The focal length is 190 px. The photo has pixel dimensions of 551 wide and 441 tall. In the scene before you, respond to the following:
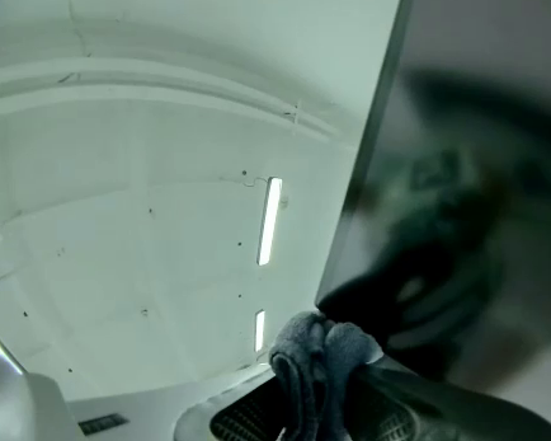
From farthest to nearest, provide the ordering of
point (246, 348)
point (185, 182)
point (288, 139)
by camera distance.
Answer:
point (246, 348) → point (288, 139) → point (185, 182)

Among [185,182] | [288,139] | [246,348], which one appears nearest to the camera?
[185,182]

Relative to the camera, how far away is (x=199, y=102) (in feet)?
4.804

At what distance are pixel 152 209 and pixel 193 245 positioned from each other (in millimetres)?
699

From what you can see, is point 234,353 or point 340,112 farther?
point 234,353

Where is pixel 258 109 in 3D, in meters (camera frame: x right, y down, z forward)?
(-0.192, -1.064, 1.835)

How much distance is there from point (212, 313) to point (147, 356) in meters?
1.215

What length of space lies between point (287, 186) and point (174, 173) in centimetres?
172.0

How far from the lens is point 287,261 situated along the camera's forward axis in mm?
3799

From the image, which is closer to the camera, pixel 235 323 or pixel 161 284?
pixel 161 284

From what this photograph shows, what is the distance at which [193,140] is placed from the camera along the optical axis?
209.7 cm

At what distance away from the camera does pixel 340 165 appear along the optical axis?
2918 mm

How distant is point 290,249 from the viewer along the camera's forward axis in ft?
12.148

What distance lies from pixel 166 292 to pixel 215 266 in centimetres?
76.0

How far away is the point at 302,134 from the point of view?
2.363m

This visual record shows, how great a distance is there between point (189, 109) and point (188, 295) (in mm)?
2278

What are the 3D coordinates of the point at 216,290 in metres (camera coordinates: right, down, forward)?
(-0.966, 1.062, 2.921)

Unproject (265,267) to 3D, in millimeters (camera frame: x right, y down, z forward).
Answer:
(-196, 871, 3568)

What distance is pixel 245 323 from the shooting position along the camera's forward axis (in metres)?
3.677

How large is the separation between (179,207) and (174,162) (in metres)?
0.503

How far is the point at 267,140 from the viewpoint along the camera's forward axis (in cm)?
273.1

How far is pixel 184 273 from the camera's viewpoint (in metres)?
2.465

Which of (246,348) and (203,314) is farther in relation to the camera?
(246,348)
